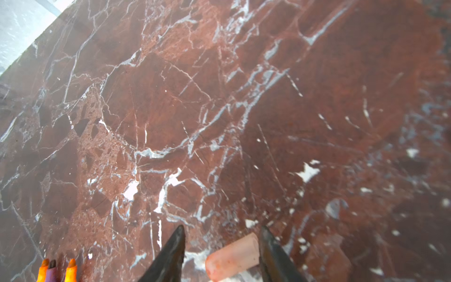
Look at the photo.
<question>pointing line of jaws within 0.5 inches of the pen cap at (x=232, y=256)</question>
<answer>no</answer>
